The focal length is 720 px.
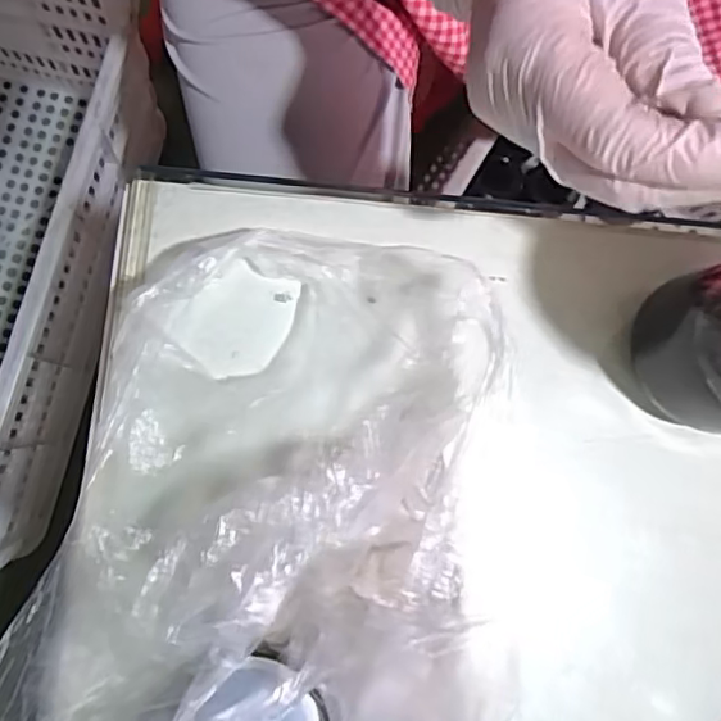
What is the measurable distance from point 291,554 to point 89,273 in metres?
0.593

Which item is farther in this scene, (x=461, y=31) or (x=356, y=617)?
(x=461, y=31)

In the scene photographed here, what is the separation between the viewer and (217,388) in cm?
32.2

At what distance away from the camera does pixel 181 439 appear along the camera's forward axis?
1.035 feet

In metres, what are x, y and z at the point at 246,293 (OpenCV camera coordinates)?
(-0.053, -0.032, 0.325)

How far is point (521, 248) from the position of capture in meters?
0.347

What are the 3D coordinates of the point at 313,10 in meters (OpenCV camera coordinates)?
(-0.027, -0.204, 0.397)

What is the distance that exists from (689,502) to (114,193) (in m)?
0.627

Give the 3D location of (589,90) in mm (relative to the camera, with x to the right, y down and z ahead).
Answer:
(62, -76, 205)

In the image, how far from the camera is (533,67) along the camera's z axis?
21.2cm

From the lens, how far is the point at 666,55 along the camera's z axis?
0.211 metres

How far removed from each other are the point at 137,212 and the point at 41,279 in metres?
0.313

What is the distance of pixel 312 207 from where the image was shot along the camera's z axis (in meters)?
0.330

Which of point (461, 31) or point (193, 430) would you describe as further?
point (461, 31)

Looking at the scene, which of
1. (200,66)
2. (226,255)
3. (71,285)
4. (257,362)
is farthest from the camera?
(71,285)

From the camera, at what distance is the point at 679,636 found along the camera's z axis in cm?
35.1

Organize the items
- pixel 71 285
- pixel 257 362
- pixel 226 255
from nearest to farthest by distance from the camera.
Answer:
pixel 226 255 < pixel 257 362 < pixel 71 285

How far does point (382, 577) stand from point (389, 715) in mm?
45

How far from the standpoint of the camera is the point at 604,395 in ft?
1.146

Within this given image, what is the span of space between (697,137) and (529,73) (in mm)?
47

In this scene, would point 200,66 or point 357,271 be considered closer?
point 357,271

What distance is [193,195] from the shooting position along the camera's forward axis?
325mm

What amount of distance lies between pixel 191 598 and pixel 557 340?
191mm
